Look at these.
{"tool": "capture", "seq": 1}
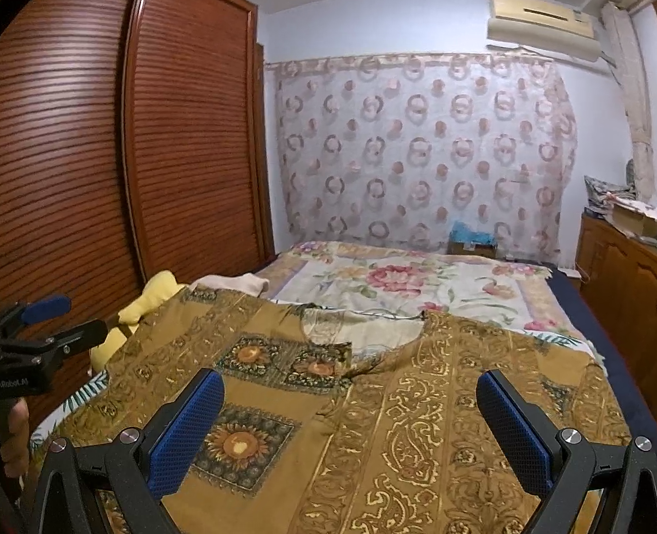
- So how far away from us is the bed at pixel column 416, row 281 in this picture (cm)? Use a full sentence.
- Looking through the camera, the bed at pixel column 416, row 281 is about 119.6 cm away.
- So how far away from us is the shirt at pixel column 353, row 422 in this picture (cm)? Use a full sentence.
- From the viewpoint of this photo, the shirt at pixel column 353, row 422 is 25.9 cm away.
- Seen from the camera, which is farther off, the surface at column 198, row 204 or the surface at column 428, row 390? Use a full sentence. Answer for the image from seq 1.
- Of the surface at column 198, row 204 and the surface at column 428, row 390, the one with the larger depth is the surface at column 198, row 204.
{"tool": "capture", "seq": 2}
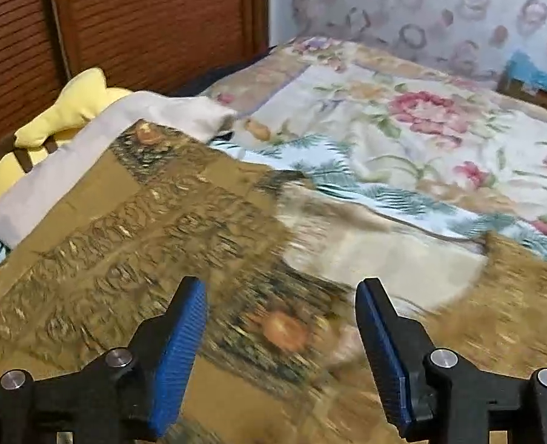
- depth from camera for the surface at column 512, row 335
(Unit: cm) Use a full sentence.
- From the lens, the surface at column 512, row 335 is about 21.0 cm away.
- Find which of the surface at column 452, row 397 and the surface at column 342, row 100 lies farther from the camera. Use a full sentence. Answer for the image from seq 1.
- When the surface at column 452, row 397 and the surface at column 342, row 100 are compared by camera distance, the farther is the surface at column 342, row 100.
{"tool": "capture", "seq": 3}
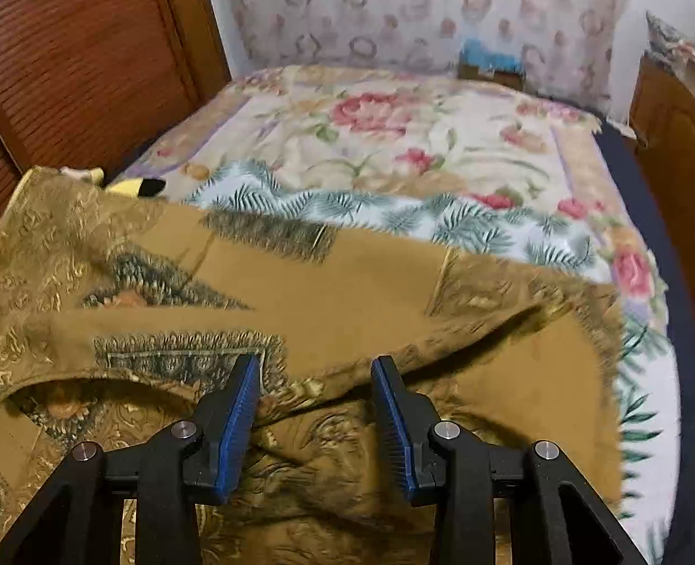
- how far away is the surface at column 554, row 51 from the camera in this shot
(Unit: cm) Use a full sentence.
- The distance between the lens and the surface at column 554, row 51 is 118.4 cm.
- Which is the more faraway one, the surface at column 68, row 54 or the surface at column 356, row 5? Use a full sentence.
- Seen from the camera, of the surface at column 68, row 54 and the surface at column 356, row 5 the further one is the surface at column 356, row 5.
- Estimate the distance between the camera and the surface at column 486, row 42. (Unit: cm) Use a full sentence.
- The depth of the surface at column 486, row 42 is 129.8 cm.
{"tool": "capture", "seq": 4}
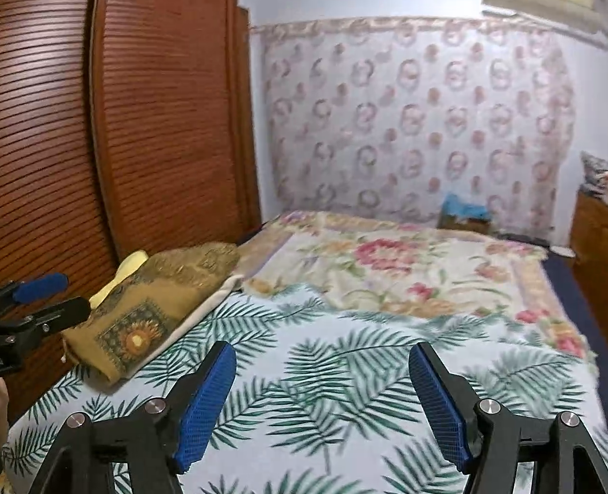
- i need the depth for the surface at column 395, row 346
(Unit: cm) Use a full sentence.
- The depth of the surface at column 395, row 346 is 34.8 cm.
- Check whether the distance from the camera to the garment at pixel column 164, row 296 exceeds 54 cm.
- Nope
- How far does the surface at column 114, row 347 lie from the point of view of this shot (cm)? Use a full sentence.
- The distance between the lens and the surface at column 114, row 347 is 30.6 cm.
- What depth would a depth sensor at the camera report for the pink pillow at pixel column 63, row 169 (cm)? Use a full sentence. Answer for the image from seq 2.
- Along the camera's viewing axis, the pink pillow at pixel column 63, row 169 is 30.3 cm out.
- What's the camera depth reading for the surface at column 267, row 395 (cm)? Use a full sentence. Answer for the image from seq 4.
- The picture puts the surface at column 267, row 395 at a depth of 29.7 cm.
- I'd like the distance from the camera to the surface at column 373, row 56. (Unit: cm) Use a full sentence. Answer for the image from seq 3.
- Measured from the camera, the surface at column 373, row 56 is 155.0 cm away.
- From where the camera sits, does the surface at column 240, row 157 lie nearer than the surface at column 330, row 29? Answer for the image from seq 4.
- Yep
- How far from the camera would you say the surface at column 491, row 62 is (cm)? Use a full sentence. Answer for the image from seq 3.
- The surface at column 491, row 62 lies at roughly 136.9 cm from the camera.
